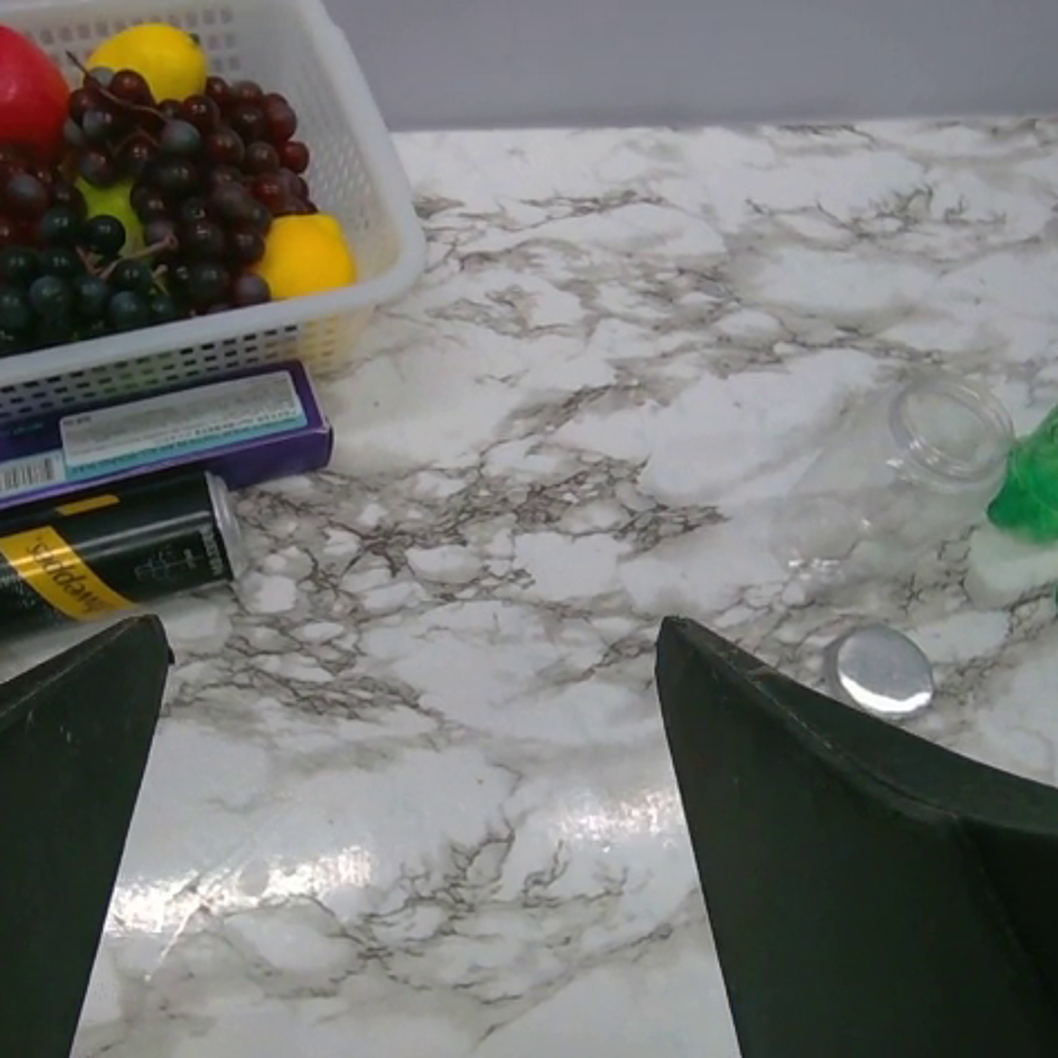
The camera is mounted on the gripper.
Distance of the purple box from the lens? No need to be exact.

Approximately 45cm

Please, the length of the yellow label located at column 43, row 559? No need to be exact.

Approximately 5cm

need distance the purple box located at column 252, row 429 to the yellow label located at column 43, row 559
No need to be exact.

Approximately 12cm

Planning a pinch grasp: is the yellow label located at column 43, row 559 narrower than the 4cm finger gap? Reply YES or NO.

YES

